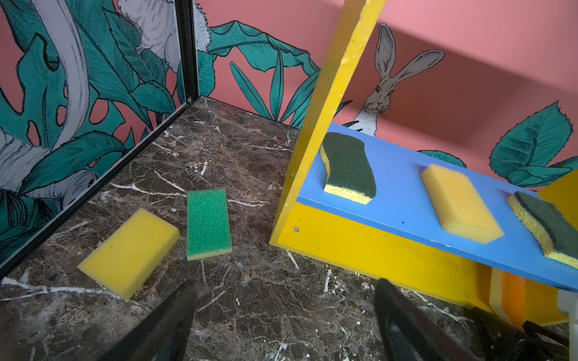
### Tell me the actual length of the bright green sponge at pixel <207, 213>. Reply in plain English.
I'd say 11.4 centimetres.

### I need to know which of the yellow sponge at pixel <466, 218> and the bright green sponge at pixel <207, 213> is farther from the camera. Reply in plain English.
The bright green sponge.

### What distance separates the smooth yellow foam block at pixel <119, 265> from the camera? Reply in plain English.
Maybe 26.8 centimetres.

